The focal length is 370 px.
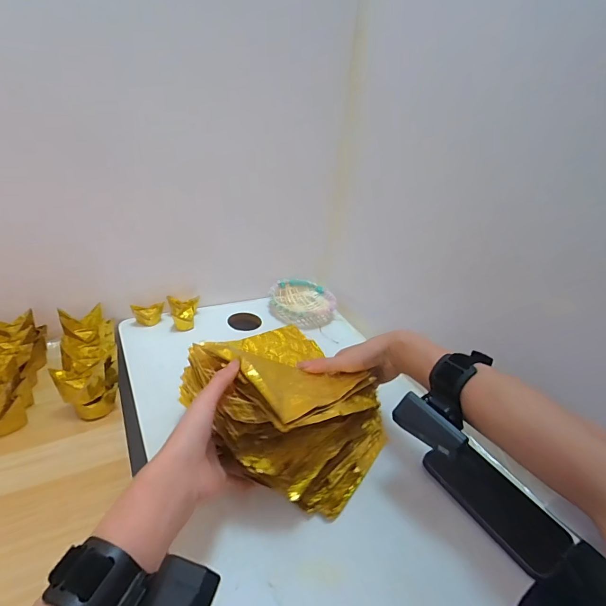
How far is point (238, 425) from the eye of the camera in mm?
323

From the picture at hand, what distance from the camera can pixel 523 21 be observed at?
1.157 feet

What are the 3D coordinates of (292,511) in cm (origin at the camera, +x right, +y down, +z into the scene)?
(-1.0, 20.9, 37.4)

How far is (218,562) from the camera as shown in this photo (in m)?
0.32

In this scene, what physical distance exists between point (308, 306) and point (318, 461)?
0.39 metres

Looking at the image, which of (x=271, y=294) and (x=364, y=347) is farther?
(x=271, y=294)

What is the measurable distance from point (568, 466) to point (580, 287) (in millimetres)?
133

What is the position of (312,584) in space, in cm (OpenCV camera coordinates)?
(0.8, 24.2, 31.9)

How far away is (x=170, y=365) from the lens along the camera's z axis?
57.1cm

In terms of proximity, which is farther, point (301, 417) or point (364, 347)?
point (364, 347)

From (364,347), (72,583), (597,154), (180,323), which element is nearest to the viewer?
(72,583)

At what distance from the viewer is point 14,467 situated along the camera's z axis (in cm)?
42.9

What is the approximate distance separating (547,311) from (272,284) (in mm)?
476

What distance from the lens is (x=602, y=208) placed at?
243 millimetres

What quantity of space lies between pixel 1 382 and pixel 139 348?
0.18m

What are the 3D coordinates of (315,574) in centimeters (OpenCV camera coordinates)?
(1.1, 23.8, 32.7)

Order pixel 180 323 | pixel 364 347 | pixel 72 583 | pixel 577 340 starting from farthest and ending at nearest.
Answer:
1. pixel 180 323
2. pixel 364 347
3. pixel 577 340
4. pixel 72 583

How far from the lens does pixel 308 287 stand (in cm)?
74.7

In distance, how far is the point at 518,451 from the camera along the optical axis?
0.30 meters

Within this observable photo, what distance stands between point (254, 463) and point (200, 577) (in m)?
0.12

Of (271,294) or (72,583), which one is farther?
(271,294)

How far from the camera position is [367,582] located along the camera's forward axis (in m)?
0.33

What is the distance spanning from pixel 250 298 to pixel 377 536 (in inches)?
17.85
